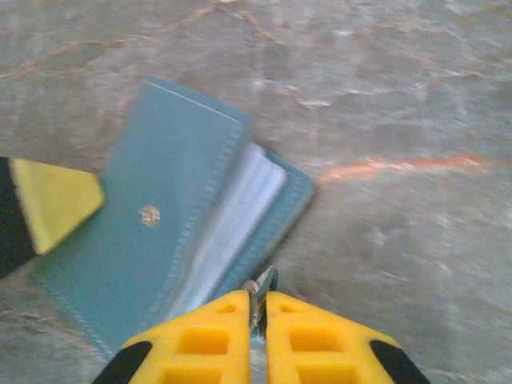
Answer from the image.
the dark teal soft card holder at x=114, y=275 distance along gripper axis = 0.030 metres
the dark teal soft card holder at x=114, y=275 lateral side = left
